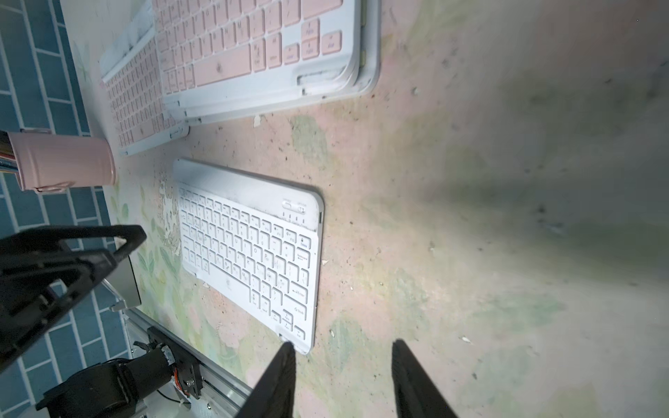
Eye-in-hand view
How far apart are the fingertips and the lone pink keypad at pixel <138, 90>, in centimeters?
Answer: 45 cm, roughly.
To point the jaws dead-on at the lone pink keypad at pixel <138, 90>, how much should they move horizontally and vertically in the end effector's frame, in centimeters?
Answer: Go 30 cm left and 9 cm up.
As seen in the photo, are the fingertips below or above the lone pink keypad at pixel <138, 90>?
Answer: The fingertips appear below the lone pink keypad at pixel <138, 90> in the photo.
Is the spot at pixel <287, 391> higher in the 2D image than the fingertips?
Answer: No.
